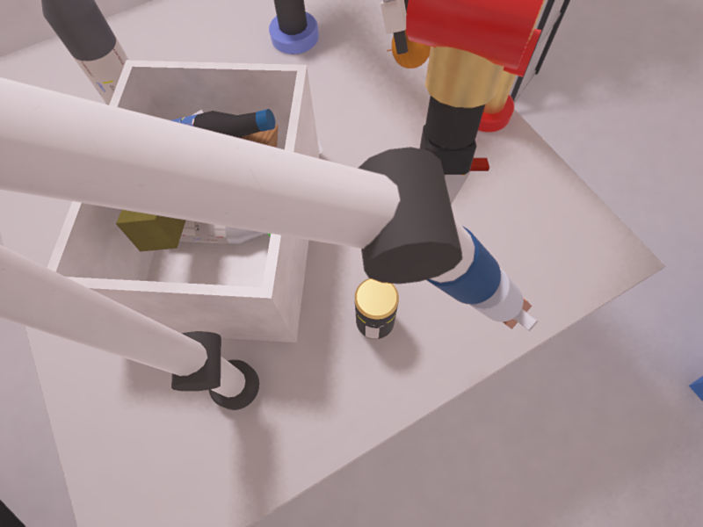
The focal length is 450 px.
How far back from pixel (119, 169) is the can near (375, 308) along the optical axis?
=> Approximately 18.4 inches.
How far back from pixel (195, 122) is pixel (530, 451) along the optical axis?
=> Approximately 24.2 inches.
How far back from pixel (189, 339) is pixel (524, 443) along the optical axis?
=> Approximately 31.1 inches.
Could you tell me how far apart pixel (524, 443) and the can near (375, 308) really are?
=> Approximately 36.4 inches.
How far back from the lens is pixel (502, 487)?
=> Approximately 49.4 inches.
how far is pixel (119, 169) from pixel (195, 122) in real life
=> Approximately 21.4 inches.
